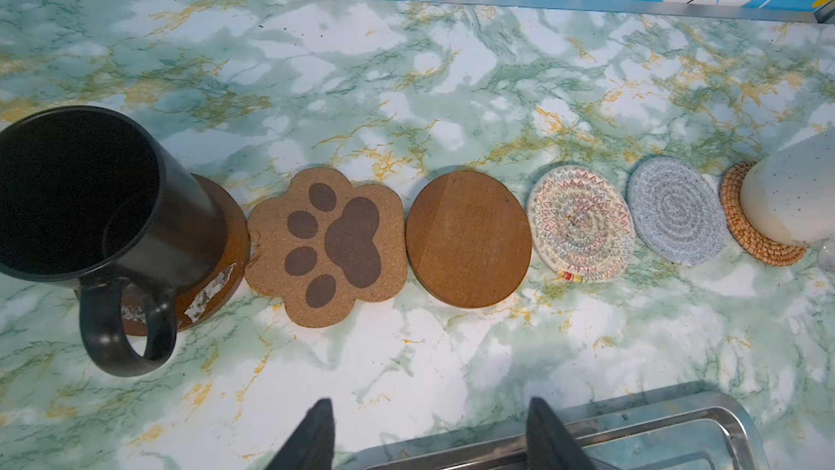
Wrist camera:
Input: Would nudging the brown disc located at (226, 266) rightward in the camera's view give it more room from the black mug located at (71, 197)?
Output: Yes
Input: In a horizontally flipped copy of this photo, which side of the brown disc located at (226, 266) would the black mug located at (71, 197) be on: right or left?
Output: Right
